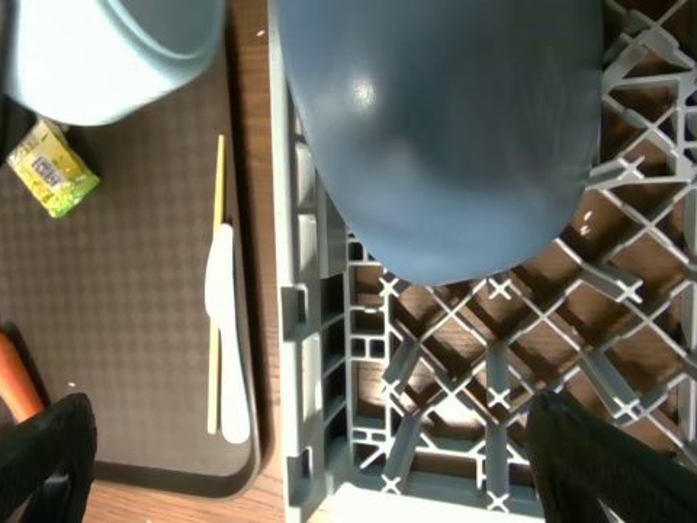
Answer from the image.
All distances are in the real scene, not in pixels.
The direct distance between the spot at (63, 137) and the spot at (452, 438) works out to 39 centimetres.
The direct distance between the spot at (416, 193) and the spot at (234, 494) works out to 34 centimetres.
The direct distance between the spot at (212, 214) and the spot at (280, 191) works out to 14 centimetres.
